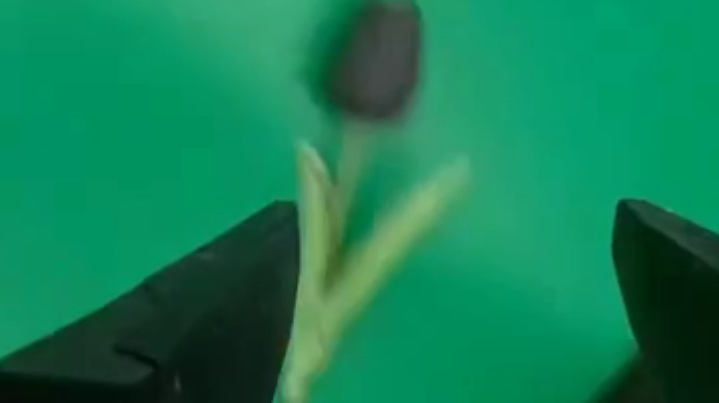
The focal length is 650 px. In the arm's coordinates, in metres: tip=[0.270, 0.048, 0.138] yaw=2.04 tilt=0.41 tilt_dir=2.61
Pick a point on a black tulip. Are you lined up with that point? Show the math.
Black tulip: at (372, 80)
Spot straight below the gripper: (295, 115)
Gap right in the picture ≈ 0.024 m
Gap up in the picture ≈ 0.015 m
Picture right, in the arm's axes = (cos(yaw), sin(yaw)) = (cos(2.04), sin(2.04)) = (-0.452, 0.892)
Picture up, in the arm's axes = (-sin(yaw), cos(yaw)) = (-0.892, -0.452)
Move = gap right × picture right + gap up × picture up = 0.024 × (-0.452, 0.892) + 0.015 × (-0.892, -0.452) = (-0.024, 0.015) m
Goal = tip + move = (0.270, 0.048) + (-0.024, 0.015) = (0.246, 0.063) m
Distance to move = √((-0.024)² + 0.015²) = 0.028 m
Lined up (within 0.02 m)? 0.028 ≥ 0.02, so no
